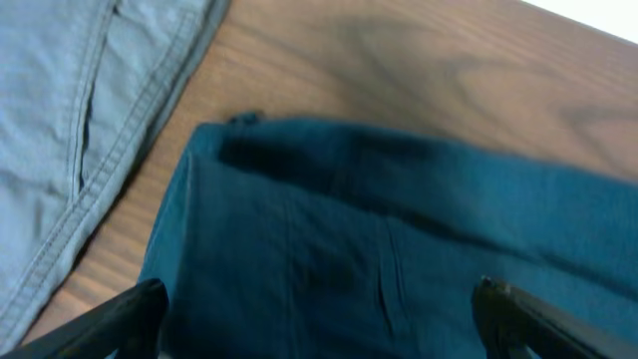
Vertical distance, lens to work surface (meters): 0.22
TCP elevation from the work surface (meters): 0.12
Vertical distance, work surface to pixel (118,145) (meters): 0.02
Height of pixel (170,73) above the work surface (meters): 0.02
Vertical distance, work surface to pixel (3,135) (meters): 0.03
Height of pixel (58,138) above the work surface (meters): 0.03
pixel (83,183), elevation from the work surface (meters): 0.02
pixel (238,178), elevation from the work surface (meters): 0.00
